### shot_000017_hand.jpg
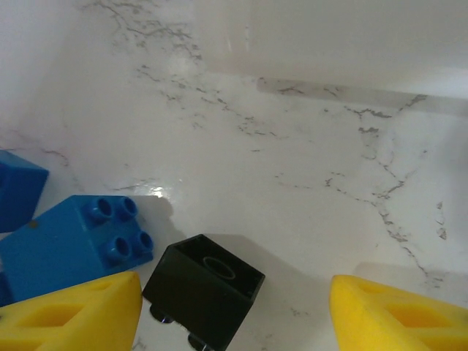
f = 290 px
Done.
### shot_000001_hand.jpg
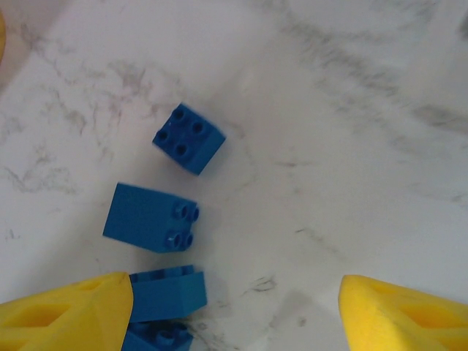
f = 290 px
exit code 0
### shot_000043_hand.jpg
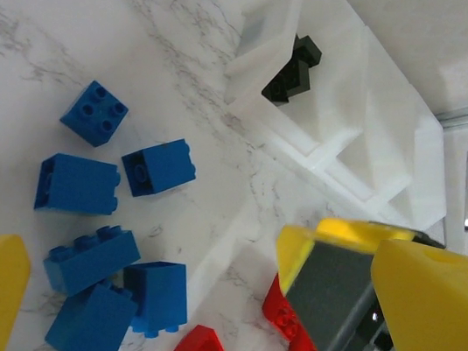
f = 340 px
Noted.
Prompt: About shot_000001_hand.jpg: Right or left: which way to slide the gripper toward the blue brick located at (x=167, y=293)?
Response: Left.

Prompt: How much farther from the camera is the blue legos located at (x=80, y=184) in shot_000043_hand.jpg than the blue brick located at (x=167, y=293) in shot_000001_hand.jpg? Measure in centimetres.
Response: 5.5 centimeters.

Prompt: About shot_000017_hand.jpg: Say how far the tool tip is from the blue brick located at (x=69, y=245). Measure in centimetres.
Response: 5.9 centimeters.

